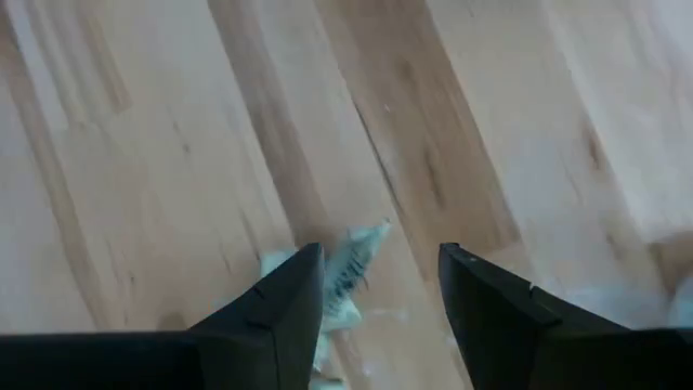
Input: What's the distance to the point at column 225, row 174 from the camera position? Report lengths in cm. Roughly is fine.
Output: 15
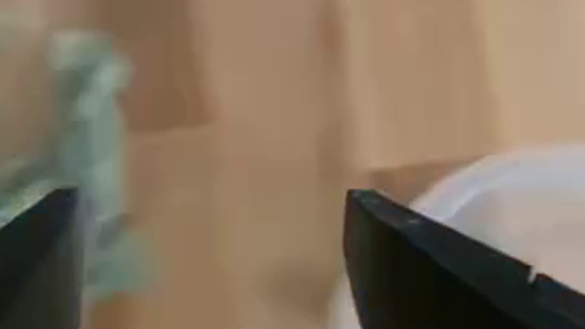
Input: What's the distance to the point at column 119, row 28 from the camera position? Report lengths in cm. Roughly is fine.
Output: 19
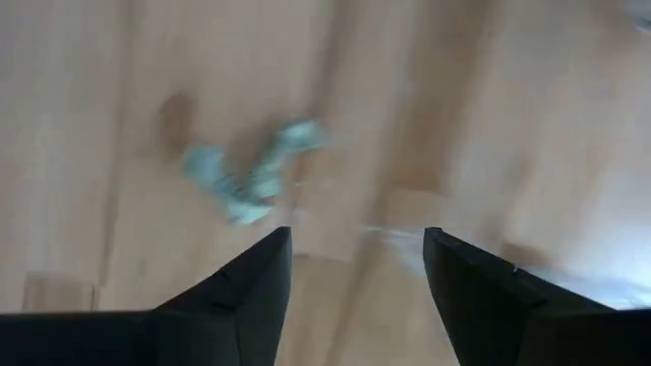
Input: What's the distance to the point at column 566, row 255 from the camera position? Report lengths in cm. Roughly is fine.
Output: 20
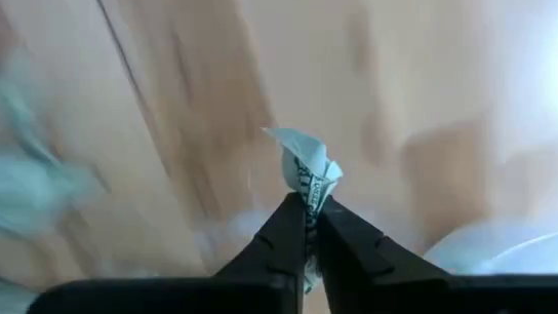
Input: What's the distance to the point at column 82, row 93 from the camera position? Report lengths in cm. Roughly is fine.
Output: 12
